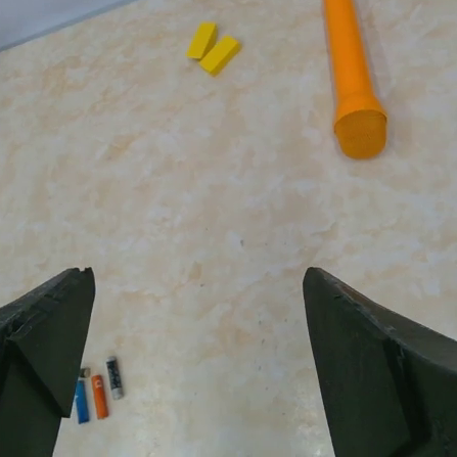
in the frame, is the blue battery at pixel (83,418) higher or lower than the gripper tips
Lower.

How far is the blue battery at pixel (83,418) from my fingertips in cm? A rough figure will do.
38 cm.

